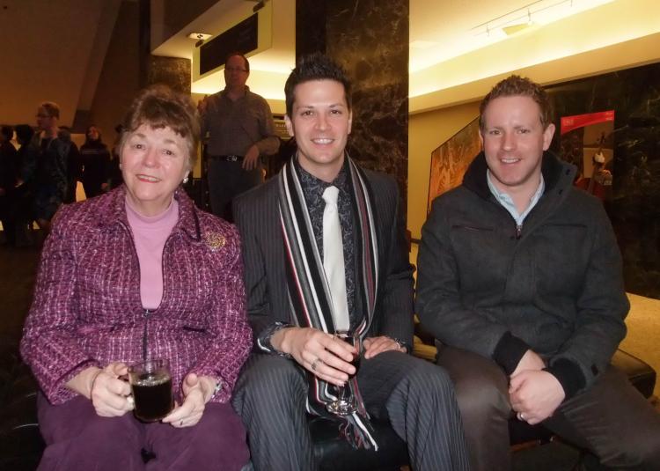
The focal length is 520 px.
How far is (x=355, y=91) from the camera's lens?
3.74 m

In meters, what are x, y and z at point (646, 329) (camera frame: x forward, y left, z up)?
(4.27, -2.60, -0.77)

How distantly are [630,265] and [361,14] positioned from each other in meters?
4.01

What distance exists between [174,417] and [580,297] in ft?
5.07

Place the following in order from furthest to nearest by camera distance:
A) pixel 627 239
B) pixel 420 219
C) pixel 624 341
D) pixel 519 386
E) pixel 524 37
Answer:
pixel 420 219, pixel 524 37, pixel 627 239, pixel 624 341, pixel 519 386

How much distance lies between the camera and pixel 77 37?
13.6 m

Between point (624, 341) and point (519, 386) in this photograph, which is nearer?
point (519, 386)

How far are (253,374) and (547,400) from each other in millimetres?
944

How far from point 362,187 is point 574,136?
15.8 feet

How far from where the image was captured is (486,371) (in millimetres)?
1788

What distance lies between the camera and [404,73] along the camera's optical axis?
3.88 meters

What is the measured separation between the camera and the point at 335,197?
2.05m

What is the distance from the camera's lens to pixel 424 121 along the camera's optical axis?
958cm

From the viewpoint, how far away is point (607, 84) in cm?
553

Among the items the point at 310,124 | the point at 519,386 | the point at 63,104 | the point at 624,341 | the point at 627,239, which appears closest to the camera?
the point at 519,386

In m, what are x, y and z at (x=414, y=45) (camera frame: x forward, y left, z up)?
(7.91, -1.28, 2.90)

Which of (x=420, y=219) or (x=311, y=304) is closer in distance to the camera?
(x=311, y=304)

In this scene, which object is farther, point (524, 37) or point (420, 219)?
point (420, 219)

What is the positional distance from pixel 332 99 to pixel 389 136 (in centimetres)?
191

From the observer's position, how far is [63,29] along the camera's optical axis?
13.0 m

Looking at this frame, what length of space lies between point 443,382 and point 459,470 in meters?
0.25

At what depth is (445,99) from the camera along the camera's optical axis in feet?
27.6

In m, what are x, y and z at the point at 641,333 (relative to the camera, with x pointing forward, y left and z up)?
(4.16, -2.50, -0.78)
